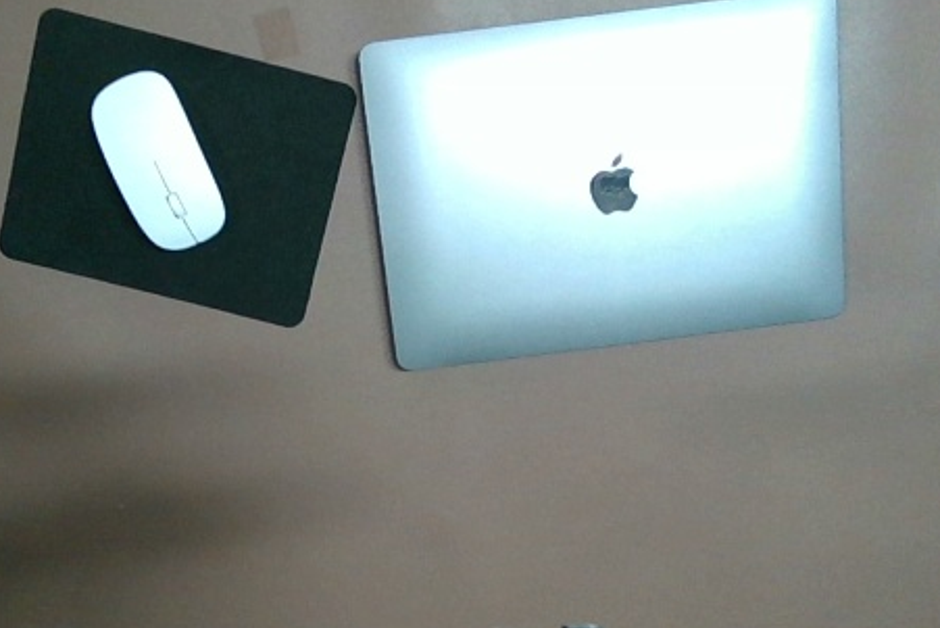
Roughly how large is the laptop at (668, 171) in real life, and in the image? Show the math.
Real size ≈ 30.4 cm
Edge pixels: (376, 208), (839, 151)
Apparent size = √((839 - 376)² + (208 - 151)²) = 466 px
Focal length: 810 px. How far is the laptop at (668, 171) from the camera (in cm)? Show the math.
Distance from the camera = focal length · real size / apparent size = 810 · 30.4 / 466 = 52.8 cm
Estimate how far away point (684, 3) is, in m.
0.507
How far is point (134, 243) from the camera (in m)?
0.527
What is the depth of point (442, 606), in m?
0.576
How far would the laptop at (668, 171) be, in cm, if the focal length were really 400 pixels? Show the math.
Distance from the camera = focal length · real size / apparent size = 400 · 30.4 / 466 = 26.1 cm
